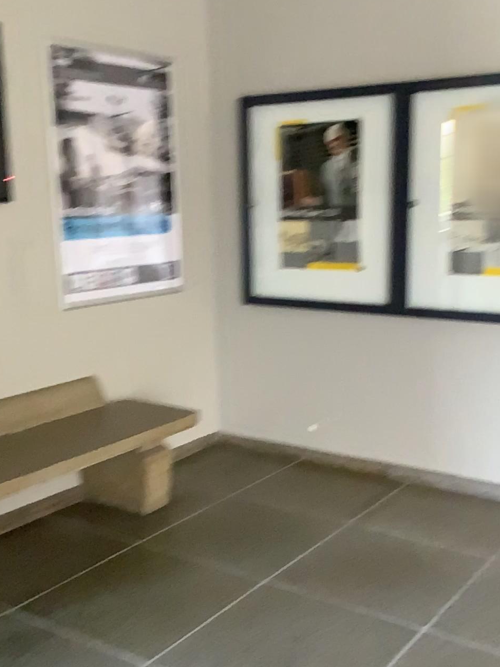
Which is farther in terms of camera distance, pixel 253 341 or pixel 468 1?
pixel 253 341

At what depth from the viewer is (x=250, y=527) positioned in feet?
12.4

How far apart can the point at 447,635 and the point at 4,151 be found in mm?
2654

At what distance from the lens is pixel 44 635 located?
292cm

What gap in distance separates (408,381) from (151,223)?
1587mm

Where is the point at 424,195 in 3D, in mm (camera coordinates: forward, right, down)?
(4142, 853, -675)

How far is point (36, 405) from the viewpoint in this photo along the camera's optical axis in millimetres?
3891

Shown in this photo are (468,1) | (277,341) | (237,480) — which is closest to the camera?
(468,1)

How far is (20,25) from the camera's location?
12.2ft

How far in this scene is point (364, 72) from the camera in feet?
13.9

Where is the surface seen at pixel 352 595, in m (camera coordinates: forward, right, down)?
(3.12, 0.38, 0.98)

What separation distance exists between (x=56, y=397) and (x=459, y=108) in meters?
2.33

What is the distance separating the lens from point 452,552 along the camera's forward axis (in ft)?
11.4

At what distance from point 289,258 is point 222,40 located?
49.4 inches

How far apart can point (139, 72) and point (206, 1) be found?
2.40 feet

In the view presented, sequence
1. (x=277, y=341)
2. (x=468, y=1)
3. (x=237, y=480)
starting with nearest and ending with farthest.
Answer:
(x=468, y=1)
(x=237, y=480)
(x=277, y=341)

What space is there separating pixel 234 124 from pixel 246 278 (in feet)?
2.82

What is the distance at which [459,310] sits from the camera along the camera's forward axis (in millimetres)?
4126

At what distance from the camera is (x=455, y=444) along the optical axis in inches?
167

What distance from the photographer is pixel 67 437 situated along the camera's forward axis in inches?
146

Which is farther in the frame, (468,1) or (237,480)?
(237,480)

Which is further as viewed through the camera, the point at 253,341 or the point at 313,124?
the point at 253,341

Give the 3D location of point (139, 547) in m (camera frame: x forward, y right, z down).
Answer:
(3.61, -0.47, 0.92)
